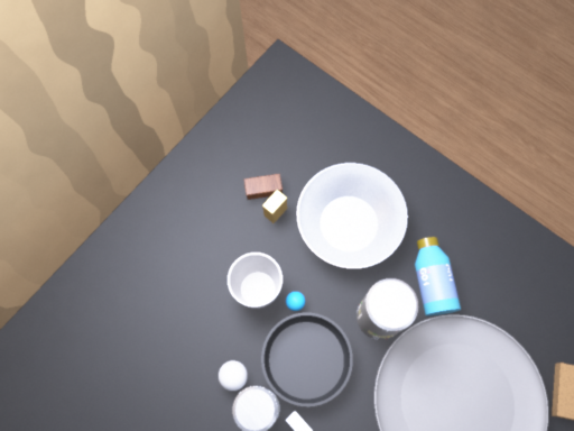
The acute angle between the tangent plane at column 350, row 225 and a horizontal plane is 0 deg.
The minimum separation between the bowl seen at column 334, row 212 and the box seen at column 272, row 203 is 18mm.
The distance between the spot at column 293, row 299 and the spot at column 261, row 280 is 61mm.
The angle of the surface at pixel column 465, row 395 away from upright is 90 deg.
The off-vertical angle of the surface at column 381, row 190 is 38 deg.
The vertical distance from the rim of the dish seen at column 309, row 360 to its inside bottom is 27mm.
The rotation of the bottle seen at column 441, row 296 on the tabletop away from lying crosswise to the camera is 82 deg.
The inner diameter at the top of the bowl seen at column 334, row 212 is 155mm.
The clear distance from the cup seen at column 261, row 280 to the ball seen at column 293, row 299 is 15mm.
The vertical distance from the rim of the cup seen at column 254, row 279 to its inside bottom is 70mm.
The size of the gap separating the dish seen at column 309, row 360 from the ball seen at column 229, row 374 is 23mm.
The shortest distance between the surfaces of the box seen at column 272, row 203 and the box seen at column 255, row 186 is 9mm.
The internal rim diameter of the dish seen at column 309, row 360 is 118mm.
